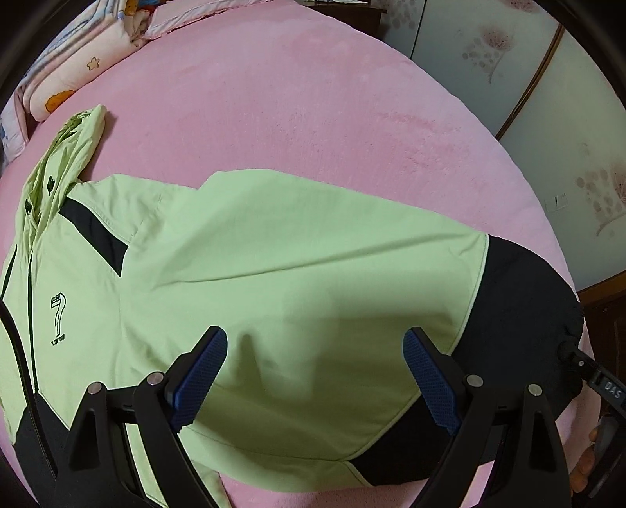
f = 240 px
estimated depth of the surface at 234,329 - 13.4 cm
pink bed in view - YES
